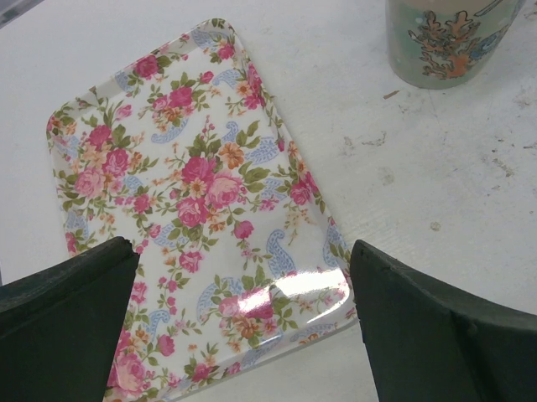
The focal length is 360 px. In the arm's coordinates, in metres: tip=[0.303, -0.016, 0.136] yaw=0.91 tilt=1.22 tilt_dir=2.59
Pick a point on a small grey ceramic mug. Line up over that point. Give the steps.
Small grey ceramic mug: at (445, 33)
Going straight down, the gripper lands at: (294, 281)
Gap right in the picture ≈ 0.107 m
Gap up in the picture ≈ 0.136 m
Picture right, in the arm's axes = (cos(yaw), sin(yaw)) = (cos(0.91), sin(0.91)) = (0.614, 0.790)
Picture up, in the arm's axes = (-sin(yaw), cos(yaw)) = (-0.790, 0.614)
Move = gap right * picture right + gap up * picture up = 0.107 * (0.614, 0.790) + 0.136 * (-0.790, 0.614) = (-0.042, 0.168) m
New position = tip + move = (0.303, -0.016) + (-0.042, 0.168) = (0.261, 0.152) m
Distance to move = sqrt((-0.042)^2 + 0.168^2) = 0.173 m
Lined up already (within 0.02 m)? 0.173 >= 0.02, so no
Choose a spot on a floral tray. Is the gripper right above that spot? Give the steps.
Floral tray: at (183, 175)
Going straight down, the gripper lands at: (294, 281)
Gap right in the picture ≈ -0.095 m
Gap up in the picture ≈ 0.093 m
Picture right, in the arm's axes = (cos(yaw), sin(yaw)) = (cos(0.91), sin(0.91)) = (0.614, 0.790)
Picture up, in the arm's axes = (-sin(yaw), cos(yaw)) = (-0.790, 0.614)
Move = gap right * picture right + gap up * picture up = -0.095 * (0.614, 0.790) + 0.093 * (-0.790, 0.614) = (-0.132, -0.018) m
New position = tip + move = (0.303, -0.016) + (-0.132, -0.018) = (0.171, -0.034) m
Distance to move = sqrt((-0.132)^2 + (-0.018)^2) = 0.133 m
Lined up (within 0.02 m)? 0.133 >= 0.02, so no
